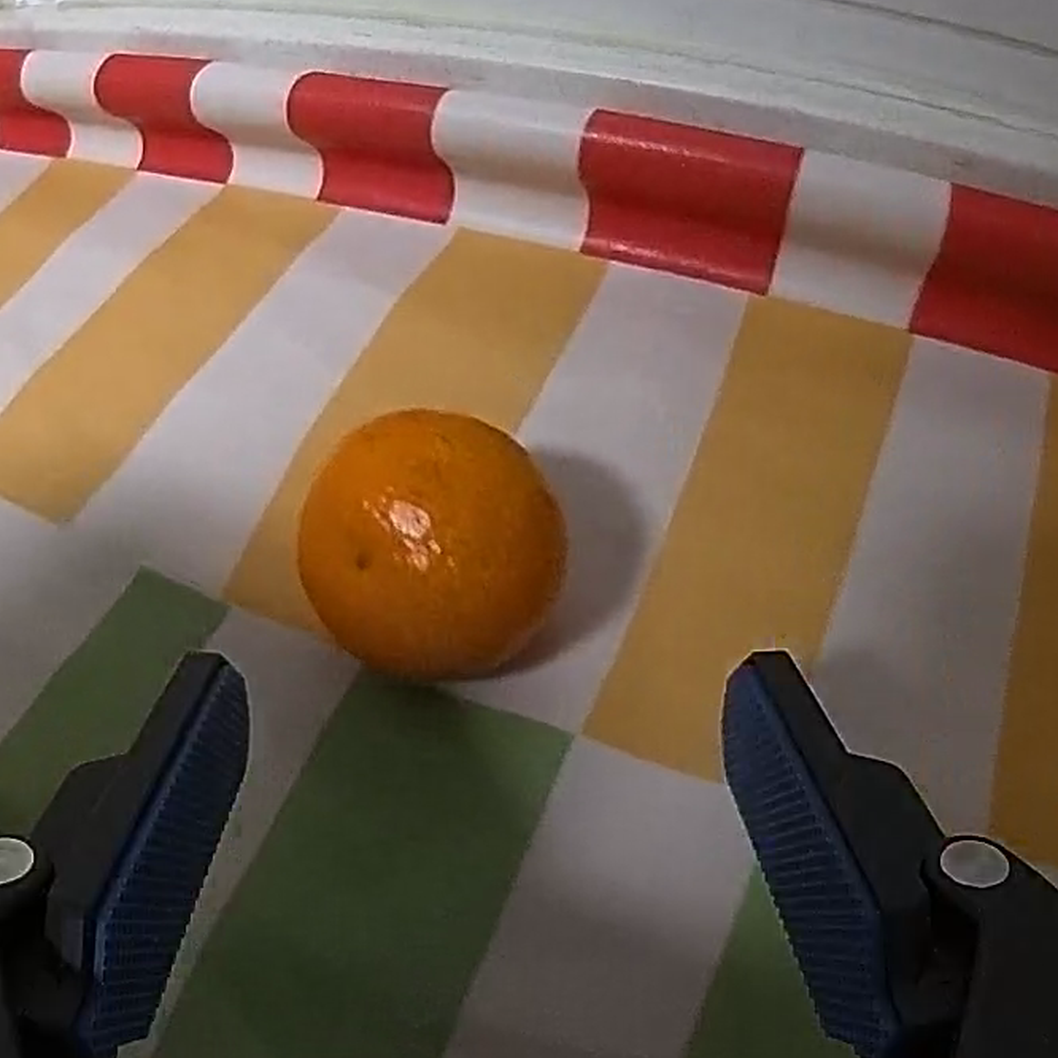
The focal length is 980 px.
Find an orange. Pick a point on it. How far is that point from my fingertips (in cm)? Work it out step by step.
Where the fingertips would meet: at (491, 675), depth ≈ 12.9 cm
Orange: at (431, 542), depth ≈ 13.4 cm
Forward = object depth - fingertip depth = 13.4 - 12.9 = 0.5 cm
Right of the fingertips ≈ -0.8 cm
Down from the fingertips ≈ -1.8 cm
Straight-line distance = √(forward² + right² + down²) = √(0.5² + (-0.8)² + (-1.8)²) = 2.0 cm
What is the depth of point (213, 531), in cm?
17.6
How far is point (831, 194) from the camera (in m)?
0.180
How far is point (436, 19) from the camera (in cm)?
21.9
